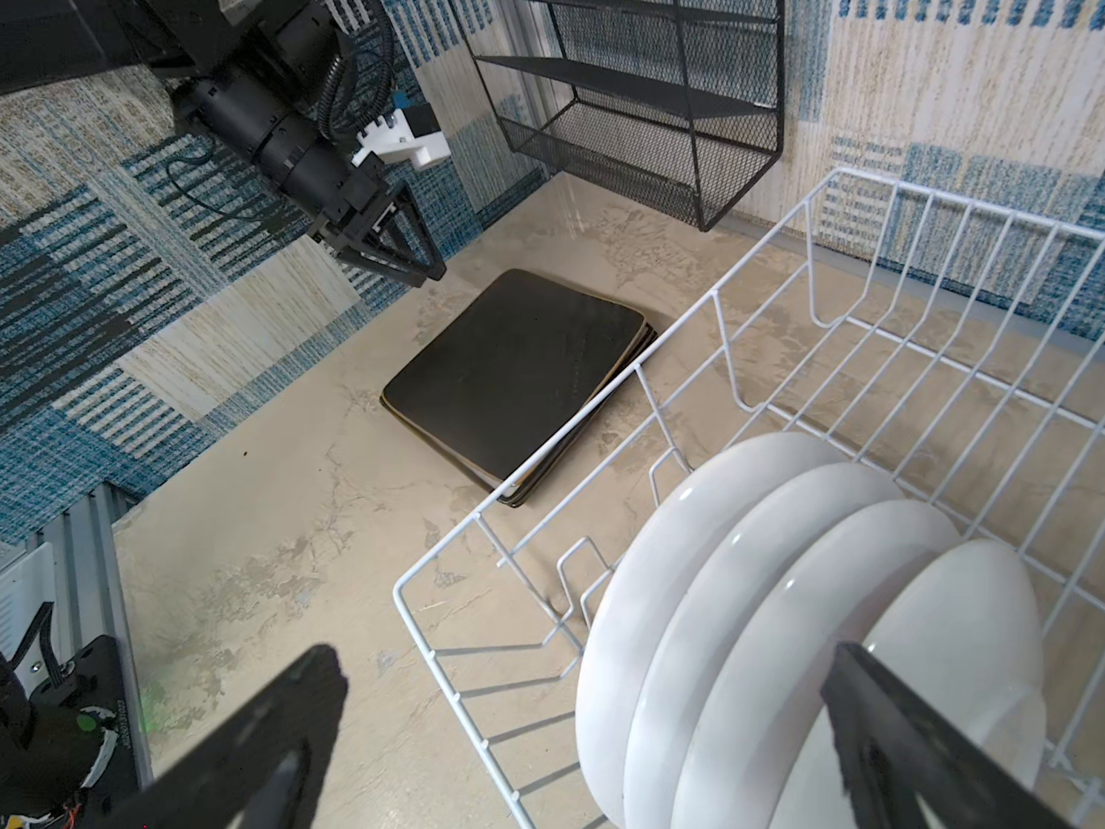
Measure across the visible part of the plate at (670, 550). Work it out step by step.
Physical size ≈ 15.1 cm
Edge pixels: (580, 761), (779, 432)
Apparent size = √((779 - 580)² + (761 - 432)²) = 385 px
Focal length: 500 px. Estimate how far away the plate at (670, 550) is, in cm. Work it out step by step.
Depth = focal length · physical size / apparent size = 500 · 15.1 / 385 = 19.6 cm
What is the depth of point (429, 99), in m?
0.658
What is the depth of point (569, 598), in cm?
37.8
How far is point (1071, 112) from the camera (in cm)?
34.5
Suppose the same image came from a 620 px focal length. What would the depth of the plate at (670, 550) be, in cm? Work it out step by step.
Depth = focal length · physical size / apparent size = 620 · 15.1 / 385 = 24.3 cm
